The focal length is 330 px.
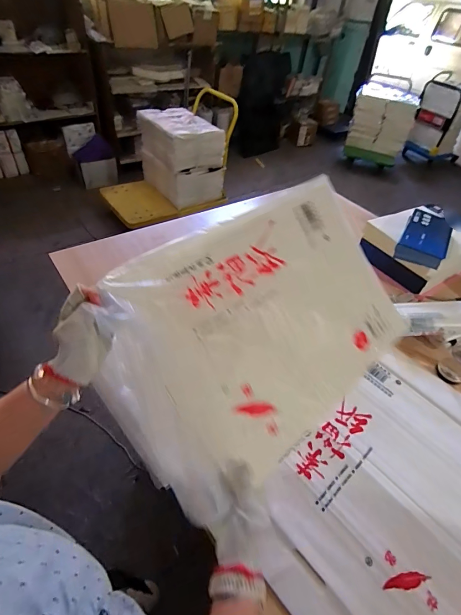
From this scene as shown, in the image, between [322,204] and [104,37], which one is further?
[104,37]

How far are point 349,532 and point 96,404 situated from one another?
1199 millimetres

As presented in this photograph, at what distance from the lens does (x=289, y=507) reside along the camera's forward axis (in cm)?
57.6

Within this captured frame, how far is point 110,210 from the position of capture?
7.189 feet

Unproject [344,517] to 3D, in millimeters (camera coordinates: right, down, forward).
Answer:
(201, 368, 577)

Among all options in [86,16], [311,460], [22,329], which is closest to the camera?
[311,460]

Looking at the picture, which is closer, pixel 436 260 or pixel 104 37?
pixel 436 260

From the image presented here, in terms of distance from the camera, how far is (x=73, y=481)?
1.206 m

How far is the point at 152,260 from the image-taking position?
498mm

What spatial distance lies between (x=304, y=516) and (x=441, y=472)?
1.001ft

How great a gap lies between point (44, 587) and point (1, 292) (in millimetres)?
1867

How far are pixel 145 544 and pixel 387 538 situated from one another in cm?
92.1

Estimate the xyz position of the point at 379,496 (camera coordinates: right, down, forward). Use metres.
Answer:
(0.271, 0.345, 0.599)

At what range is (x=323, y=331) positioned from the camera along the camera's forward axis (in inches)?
24.87

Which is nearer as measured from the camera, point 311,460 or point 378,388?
point 311,460

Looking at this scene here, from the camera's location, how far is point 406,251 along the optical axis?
96.7cm

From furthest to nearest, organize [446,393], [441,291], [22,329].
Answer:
1. [22,329]
2. [441,291]
3. [446,393]

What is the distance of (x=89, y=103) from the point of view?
2382 mm

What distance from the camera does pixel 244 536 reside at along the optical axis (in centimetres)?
42.1

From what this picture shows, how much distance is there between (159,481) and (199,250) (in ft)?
1.376

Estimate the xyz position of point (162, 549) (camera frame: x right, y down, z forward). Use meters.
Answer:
(-0.237, 0.840, 1.140)

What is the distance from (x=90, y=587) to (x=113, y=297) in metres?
0.302

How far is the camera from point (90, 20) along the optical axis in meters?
2.141
